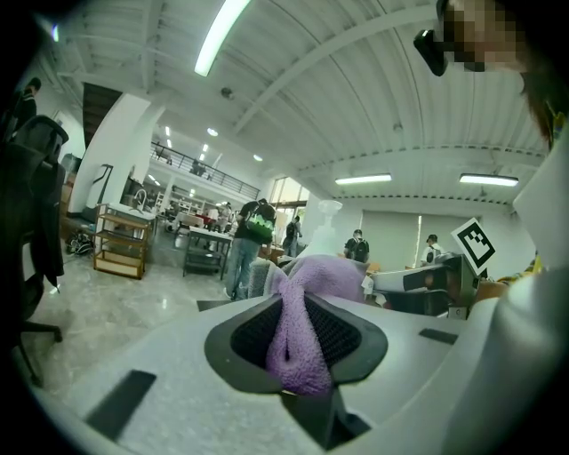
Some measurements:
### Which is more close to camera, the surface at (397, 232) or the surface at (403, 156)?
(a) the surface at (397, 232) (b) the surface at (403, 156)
b

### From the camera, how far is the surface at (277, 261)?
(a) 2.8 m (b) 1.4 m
a

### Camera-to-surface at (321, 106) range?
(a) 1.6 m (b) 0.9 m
a

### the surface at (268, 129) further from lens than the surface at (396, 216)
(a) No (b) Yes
a

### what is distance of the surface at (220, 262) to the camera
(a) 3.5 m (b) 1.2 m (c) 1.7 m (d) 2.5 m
d

